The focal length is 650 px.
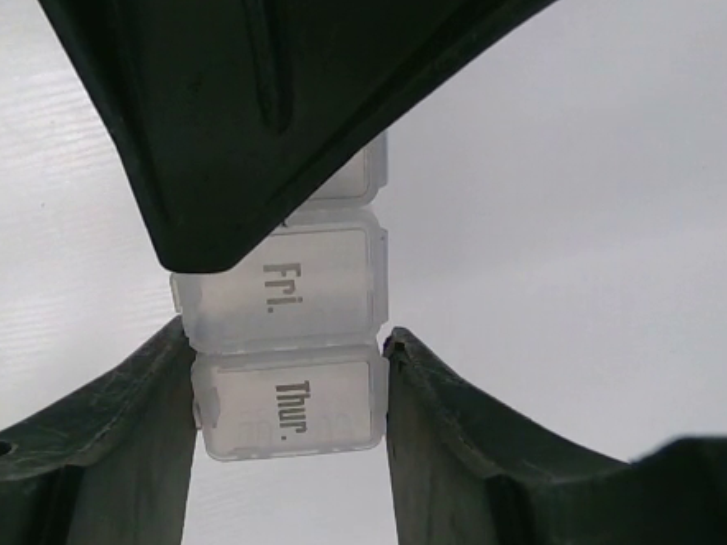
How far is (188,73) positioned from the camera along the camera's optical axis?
0.082 m

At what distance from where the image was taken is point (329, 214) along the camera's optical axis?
11.3 cm

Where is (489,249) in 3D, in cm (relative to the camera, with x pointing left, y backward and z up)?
(-7.0, -37.1, 1.3)

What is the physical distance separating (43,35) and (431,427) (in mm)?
279

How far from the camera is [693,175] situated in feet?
1.288

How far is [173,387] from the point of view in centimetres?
11.4

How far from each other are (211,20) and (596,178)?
0.336m

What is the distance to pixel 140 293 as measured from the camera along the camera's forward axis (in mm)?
326

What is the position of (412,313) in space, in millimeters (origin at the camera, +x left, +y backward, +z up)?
(-27, -370, -23)

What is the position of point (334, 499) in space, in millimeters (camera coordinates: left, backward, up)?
(18, -392, -137)

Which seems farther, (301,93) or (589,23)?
(589,23)

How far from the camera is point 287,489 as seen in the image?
38.1 centimetres

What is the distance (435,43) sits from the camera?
7.8 centimetres

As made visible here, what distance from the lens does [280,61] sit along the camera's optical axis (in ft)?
0.264

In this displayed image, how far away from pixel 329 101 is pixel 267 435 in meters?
0.077

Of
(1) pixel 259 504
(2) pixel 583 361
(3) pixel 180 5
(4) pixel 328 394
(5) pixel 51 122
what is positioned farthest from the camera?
(2) pixel 583 361

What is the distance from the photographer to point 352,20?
0.252ft

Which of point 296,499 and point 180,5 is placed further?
point 296,499

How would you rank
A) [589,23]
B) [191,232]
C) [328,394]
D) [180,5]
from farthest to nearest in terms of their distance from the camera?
1. [589,23]
2. [328,394]
3. [191,232]
4. [180,5]

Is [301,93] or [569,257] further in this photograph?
[569,257]

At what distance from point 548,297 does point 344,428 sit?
279mm

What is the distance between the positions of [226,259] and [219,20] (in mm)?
42

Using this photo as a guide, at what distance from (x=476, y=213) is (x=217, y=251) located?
272mm
